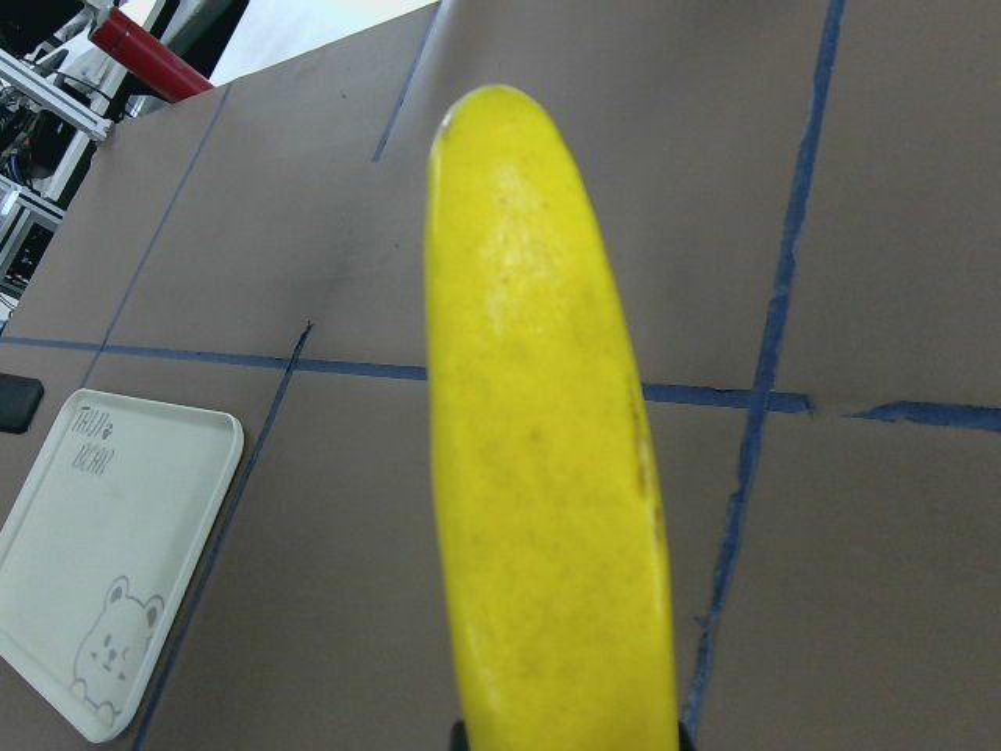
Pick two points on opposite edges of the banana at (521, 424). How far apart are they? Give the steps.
Actual size ≈ 3.7 cm
Opposite edges: (432, 433), (645, 412)
Size in the image = √((645 − 432)² + (433 − 412)²) = 214 px
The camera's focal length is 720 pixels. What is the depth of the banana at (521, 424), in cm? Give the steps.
Depth = focal length × actual size ÷ size in the image = 720 × 3.7 ÷ 214 = 12.4 cm
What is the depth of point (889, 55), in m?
0.396
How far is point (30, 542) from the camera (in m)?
0.771
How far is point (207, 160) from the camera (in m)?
0.927
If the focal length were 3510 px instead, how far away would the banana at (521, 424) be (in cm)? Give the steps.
Depth = focal length × actual size ÷ size in the image = 3510 × 3.7 ÷ 214 = 60.7 cm
